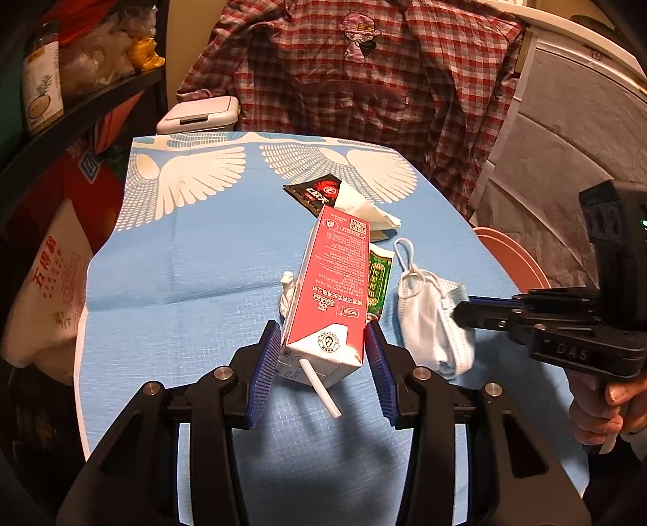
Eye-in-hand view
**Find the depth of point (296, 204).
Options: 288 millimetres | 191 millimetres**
288 millimetres

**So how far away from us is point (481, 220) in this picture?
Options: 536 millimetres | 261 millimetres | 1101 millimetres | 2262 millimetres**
536 millimetres

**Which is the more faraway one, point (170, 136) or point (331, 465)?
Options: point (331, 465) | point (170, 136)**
point (170, 136)

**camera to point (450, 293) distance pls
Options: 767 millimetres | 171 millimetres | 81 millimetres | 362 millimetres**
171 millimetres

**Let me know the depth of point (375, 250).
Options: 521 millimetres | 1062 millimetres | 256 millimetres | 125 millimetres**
256 millimetres

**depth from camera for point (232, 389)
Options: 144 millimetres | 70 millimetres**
70 millimetres

